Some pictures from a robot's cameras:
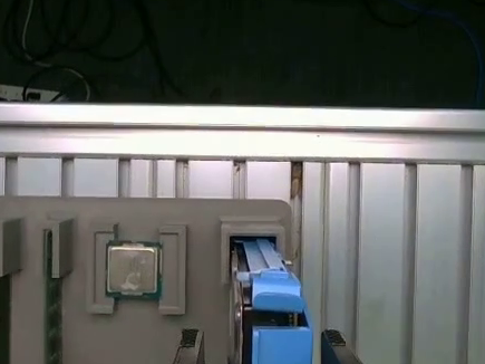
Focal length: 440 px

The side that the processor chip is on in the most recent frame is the left.
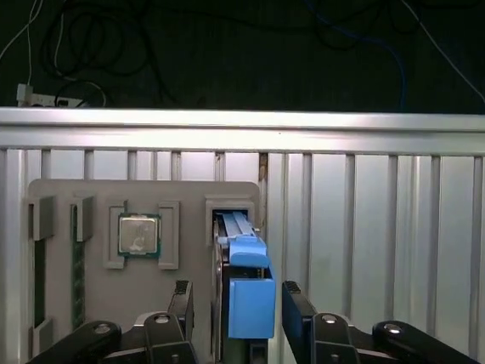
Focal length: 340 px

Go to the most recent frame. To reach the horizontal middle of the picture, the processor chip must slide right.
